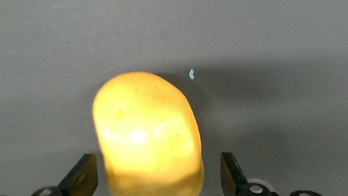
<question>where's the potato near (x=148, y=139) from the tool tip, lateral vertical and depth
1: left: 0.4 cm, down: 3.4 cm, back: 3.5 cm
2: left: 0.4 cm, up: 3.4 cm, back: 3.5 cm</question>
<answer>2</answer>
